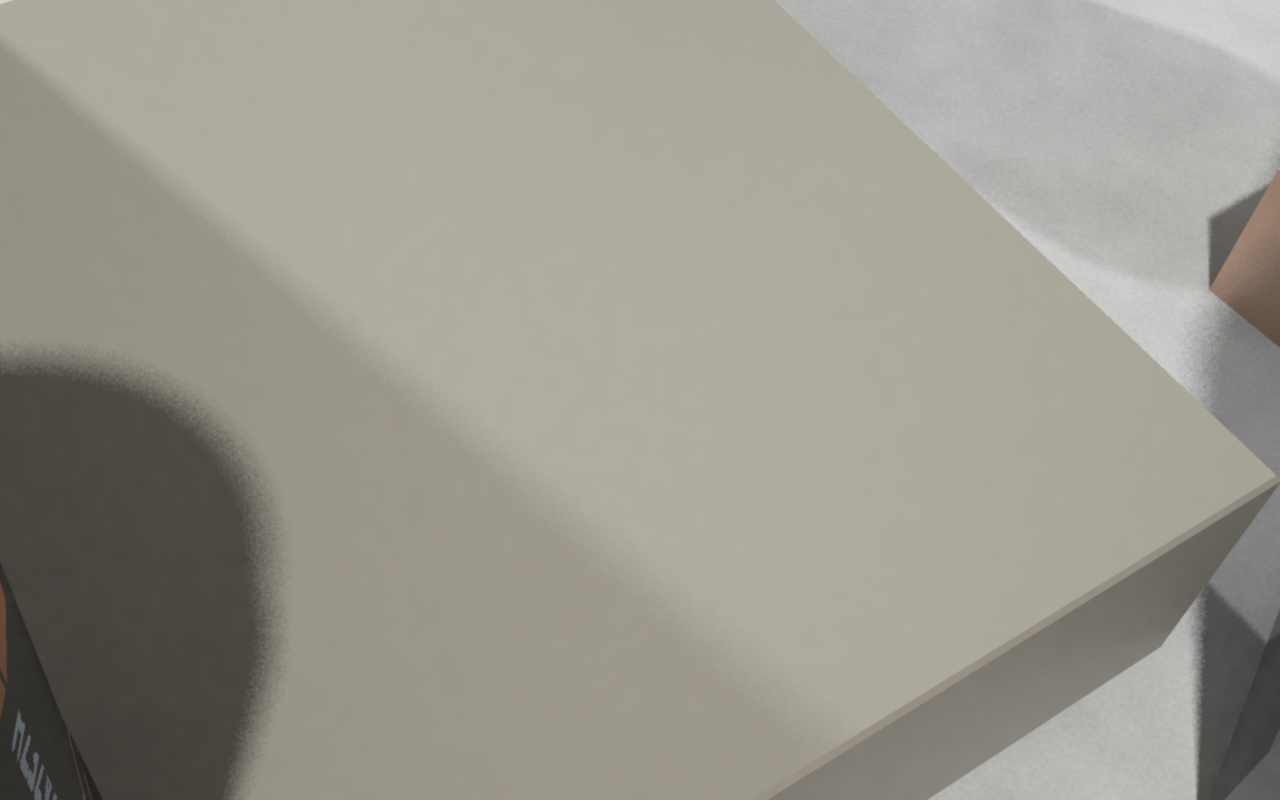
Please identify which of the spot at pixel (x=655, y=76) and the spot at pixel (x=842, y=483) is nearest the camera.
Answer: Should be the spot at pixel (x=842, y=483).
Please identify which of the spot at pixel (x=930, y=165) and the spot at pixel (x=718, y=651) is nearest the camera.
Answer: Should be the spot at pixel (x=718, y=651).
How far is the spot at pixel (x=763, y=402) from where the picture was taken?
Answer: I'd say 0.219 m.
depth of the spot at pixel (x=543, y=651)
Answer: 0.191 m or so.
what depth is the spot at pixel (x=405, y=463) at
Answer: The depth is 0.206 m.
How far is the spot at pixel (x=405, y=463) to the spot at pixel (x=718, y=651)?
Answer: Around 0.048 m, point to point.
